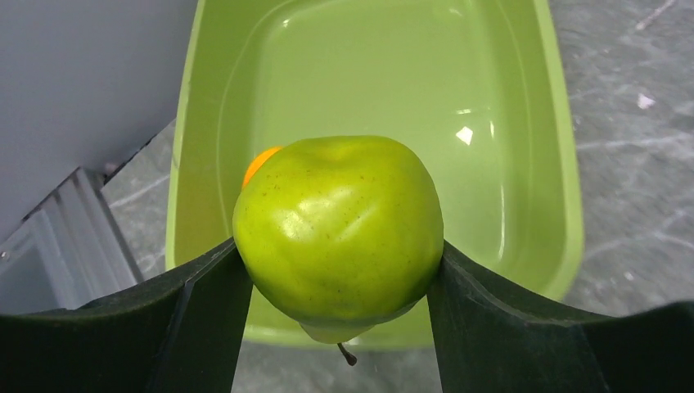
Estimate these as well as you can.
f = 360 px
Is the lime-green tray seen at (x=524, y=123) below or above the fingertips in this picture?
Above
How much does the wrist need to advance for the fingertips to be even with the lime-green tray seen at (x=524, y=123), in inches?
4.8 in
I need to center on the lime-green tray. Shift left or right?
Right
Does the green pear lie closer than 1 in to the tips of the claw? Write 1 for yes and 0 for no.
0
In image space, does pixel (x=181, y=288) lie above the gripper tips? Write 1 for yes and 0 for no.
0
